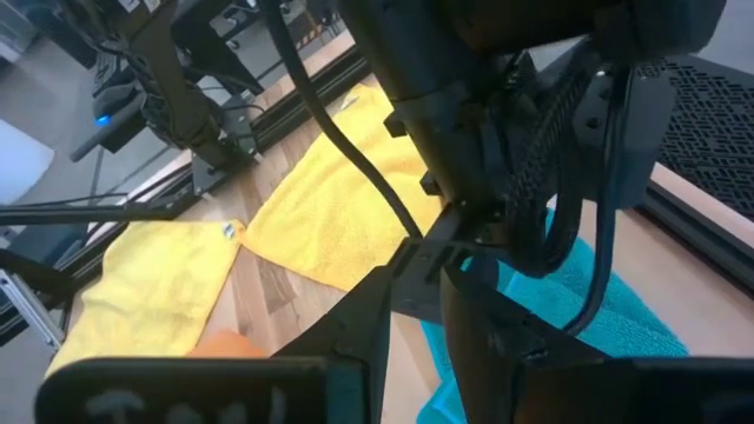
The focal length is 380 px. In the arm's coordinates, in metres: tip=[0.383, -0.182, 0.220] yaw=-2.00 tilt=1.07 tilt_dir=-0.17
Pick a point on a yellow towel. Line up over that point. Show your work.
Yellow towel: at (325, 230)
Where the gripper would land: (525, 413)
Error right in the picture ~ -0.184 m
Error up in the picture ~ 0.210 m
Picture right, in the arm's axes = (cos(yaw), sin(yaw)) = (cos(-2.00), sin(-2.00)) = (-0.416, -0.909)
Picture up, in the arm's axes = (-sin(yaw), cos(yaw)) = (0.909, -0.416)
Move = error right * picture right + error up * picture up = -0.184 * (-0.416, -0.909) + 0.210 * (0.909, -0.416) = (0.267, 0.080) m
New position = tip + move = (0.383, -0.182) + (0.267, 0.080) = (0.650, -0.102) m
Length of the move = sqrt(0.267**2 + 0.080**2) = 0.279 m
Already lined up (within 0.02 m)? 0.279 >= 0.02, so no
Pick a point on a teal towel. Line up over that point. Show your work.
Teal towel: at (627, 331)
Where the gripper would land: (525, 413)
Error right in the picture ~ 0.080 m
Error up in the picture ~ 0.041 m
Picture right, in the arm's axes = (cos(yaw), sin(yaw)) = (cos(-2.00), sin(-2.00)) = (-0.416, -0.909)
Picture up, in the arm's axes = (-sin(yaw), cos(yaw)) = (0.909, -0.416)
Move = error right * picture right + error up * picture up = 0.080 * (-0.416, -0.909) + 0.041 * (0.909, -0.416) = (0.004, -0.090) m
New position = tip + move = (0.383, -0.182) + (0.004, -0.090) = (0.387, -0.272) m
Length of the move = sqrt(0.004**2 + (-0.090)**2) = 0.090 m
Already lined up (within 0.02 m)? 0.090 >= 0.02, so no
